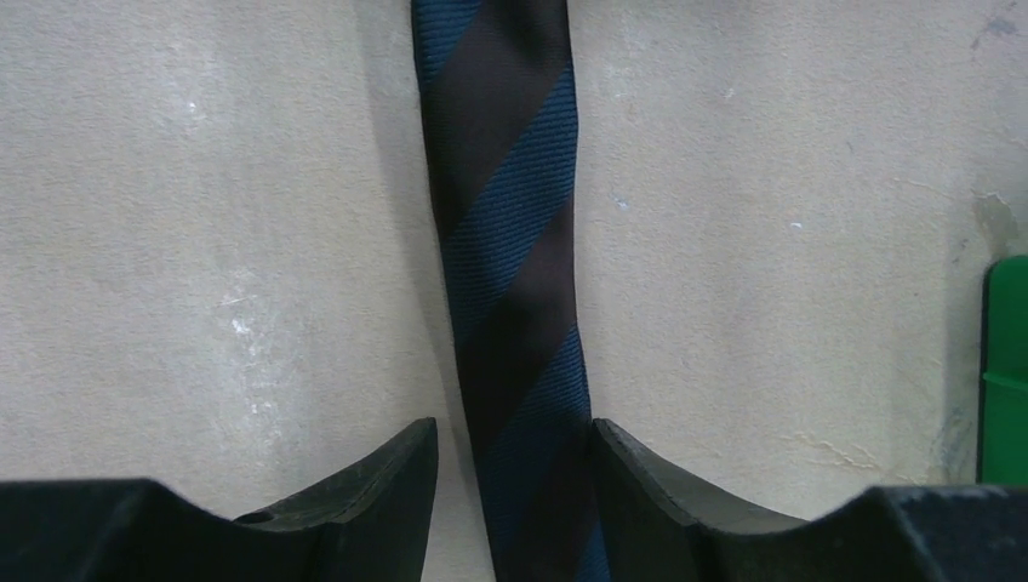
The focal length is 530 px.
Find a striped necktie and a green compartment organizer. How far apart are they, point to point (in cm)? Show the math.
Striped necktie: at (490, 43), depth ≈ 12.4 cm
Green compartment organizer: at (1004, 334), depth ≈ 17.2 cm
Offset in the image plane ≈ 18.2 cm
Depth offset = 17.2 − 12.4 = 4.8 cm
Total distance = √(offset in the image plane² + depth offset²) = √(18.2² + 4.8²) = 18.8 cm
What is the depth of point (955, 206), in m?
0.173
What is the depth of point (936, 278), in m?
0.175
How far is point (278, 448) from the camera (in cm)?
14.7
